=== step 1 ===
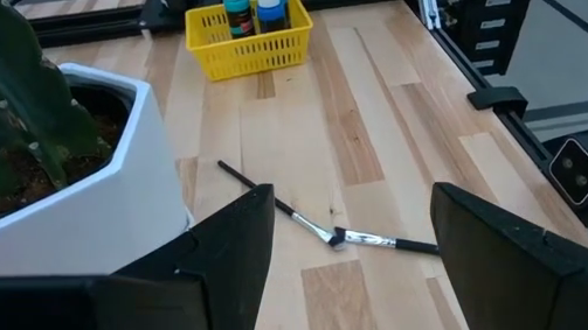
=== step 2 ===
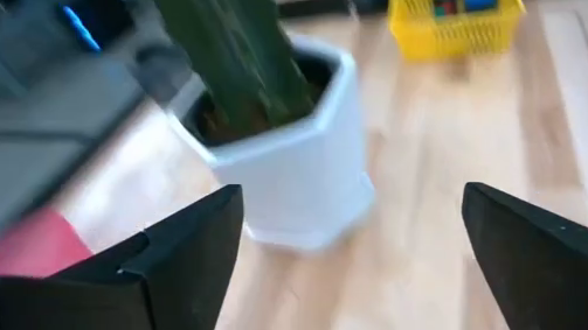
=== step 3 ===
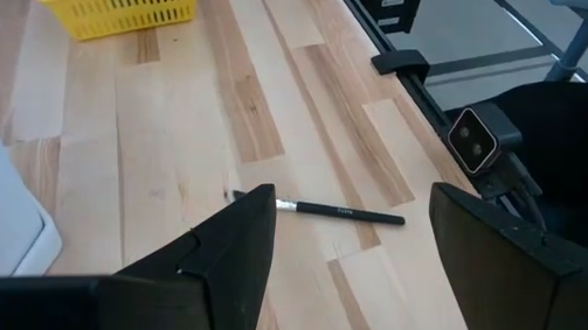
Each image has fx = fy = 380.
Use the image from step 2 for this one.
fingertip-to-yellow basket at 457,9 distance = 18 inches
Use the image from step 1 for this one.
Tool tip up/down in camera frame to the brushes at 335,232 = Down
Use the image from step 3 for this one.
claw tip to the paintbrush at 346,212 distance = 7 inches
